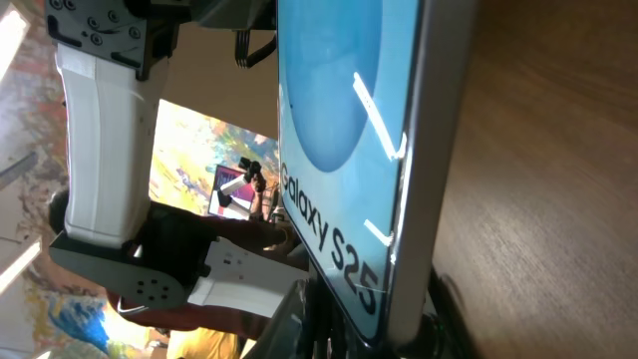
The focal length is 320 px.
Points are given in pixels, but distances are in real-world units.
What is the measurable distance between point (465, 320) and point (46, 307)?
3.586m

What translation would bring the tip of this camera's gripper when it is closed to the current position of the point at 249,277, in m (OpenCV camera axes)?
(-0.073, 0.075, 0.263)

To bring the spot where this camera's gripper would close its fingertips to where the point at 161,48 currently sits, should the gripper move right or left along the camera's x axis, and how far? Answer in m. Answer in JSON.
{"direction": "left", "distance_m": 0.112}

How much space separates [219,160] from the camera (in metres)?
2.631

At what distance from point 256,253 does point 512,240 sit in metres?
0.327

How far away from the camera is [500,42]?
0.543 meters

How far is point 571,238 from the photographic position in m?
0.341

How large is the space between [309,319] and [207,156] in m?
2.696

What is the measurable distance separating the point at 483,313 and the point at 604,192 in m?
0.202

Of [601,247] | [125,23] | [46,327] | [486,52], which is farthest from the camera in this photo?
[46,327]

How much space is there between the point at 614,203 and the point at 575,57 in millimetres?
199

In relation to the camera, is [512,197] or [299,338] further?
[512,197]

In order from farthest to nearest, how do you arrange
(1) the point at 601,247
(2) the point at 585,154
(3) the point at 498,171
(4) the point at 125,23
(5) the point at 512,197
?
(3) the point at 498,171 > (5) the point at 512,197 > (2) the point at 585,154 > (1) the point at 601,247 > (4) the point at 125,23

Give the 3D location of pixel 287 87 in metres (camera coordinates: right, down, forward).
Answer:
(-0.008, -0.025, 0.089)

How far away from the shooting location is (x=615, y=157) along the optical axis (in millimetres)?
323

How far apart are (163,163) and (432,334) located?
2619 mm

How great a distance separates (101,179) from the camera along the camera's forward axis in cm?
26.6

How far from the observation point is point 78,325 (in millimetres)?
2874

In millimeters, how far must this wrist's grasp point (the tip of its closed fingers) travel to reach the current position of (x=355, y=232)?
44

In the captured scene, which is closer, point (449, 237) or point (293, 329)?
point (293, 329)

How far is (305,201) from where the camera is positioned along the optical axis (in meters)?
0.085

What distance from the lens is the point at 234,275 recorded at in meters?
0.350

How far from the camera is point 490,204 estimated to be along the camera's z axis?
463 mm

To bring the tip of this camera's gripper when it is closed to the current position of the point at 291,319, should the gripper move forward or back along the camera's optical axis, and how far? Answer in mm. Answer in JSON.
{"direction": "back", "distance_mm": 26}

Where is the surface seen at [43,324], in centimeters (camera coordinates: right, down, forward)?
(-240.2, 128.8, 282.5)

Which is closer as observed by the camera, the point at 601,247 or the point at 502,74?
the point at 601,247

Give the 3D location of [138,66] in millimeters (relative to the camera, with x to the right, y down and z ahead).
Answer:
(-120, -75, 216)
